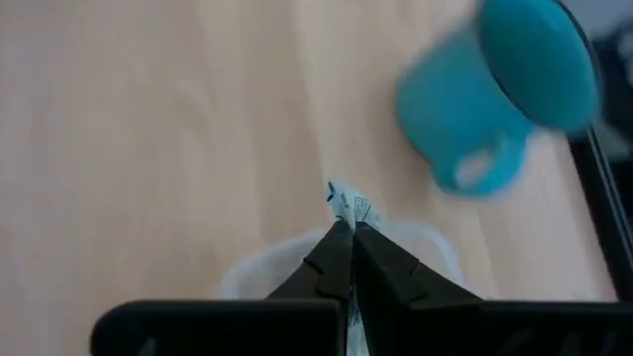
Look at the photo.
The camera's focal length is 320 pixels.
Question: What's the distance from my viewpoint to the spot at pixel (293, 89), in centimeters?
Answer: 23.4 cm.

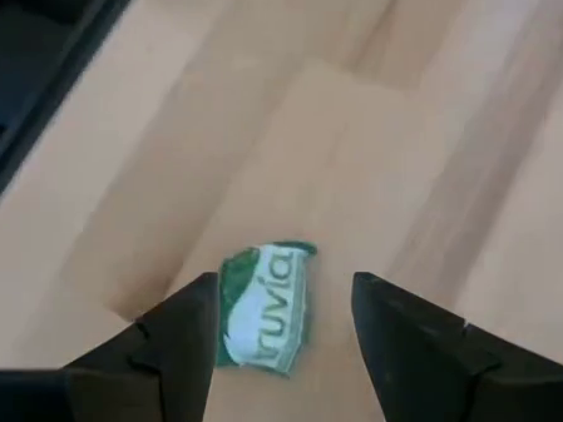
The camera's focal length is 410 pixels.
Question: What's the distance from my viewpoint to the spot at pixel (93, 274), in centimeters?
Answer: 15.9 cm.

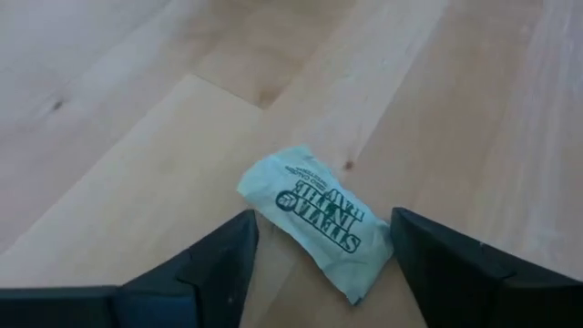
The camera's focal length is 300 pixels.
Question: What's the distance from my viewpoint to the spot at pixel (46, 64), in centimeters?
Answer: 12.3 cm.

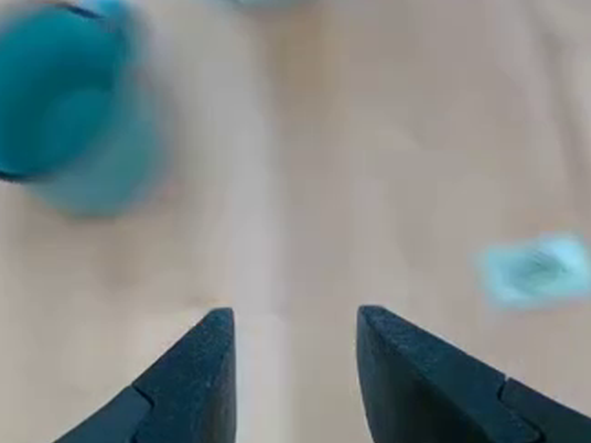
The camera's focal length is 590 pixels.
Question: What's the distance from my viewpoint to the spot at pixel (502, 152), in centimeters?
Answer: 39.3 cm.

